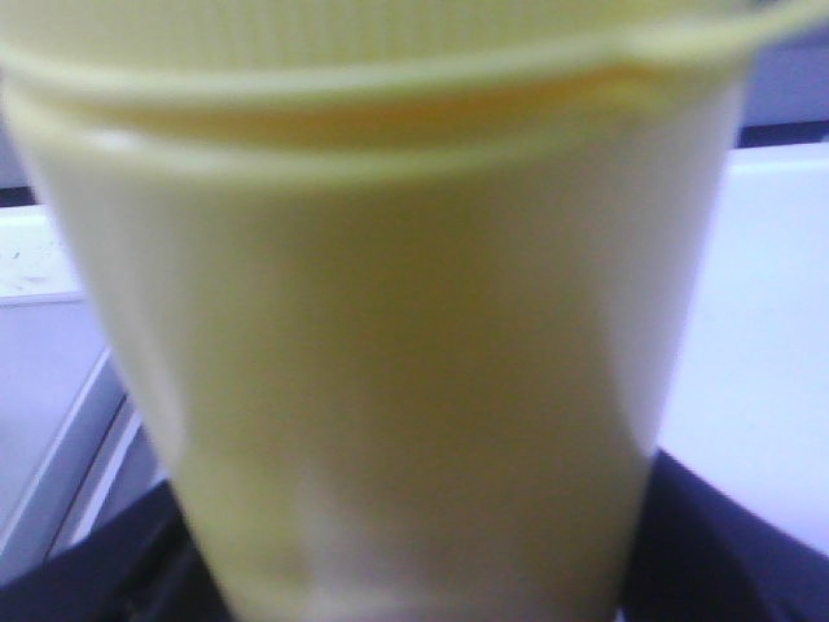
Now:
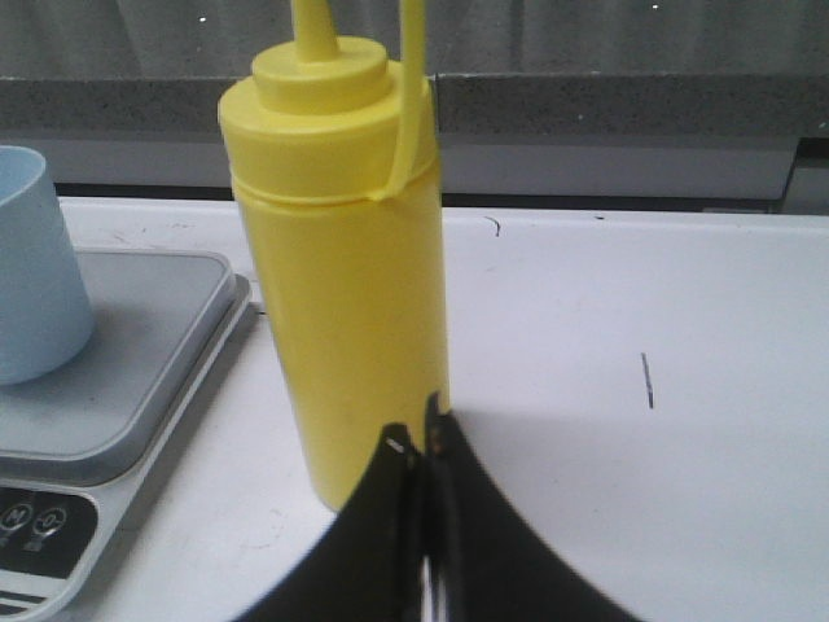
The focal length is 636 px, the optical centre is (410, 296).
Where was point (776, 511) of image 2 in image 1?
out of view
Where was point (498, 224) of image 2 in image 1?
hidden
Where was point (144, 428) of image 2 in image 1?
out of view
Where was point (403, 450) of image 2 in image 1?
on the gripper
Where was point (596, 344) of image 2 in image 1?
[756, 381]
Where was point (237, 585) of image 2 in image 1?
out of view
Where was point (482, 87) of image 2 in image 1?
out of view
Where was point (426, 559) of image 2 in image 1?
on the gripper
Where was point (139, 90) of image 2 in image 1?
out of view
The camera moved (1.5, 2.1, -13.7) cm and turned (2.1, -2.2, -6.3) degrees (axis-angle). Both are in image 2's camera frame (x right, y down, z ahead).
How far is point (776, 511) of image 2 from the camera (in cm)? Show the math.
In image 1: out of view, so can't triangulate
Depth by eye ≈ 25.0 cm
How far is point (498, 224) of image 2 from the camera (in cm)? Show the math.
In image 1: hidden, so can't triangulate
Depth by eye ≈ 43.5 cm
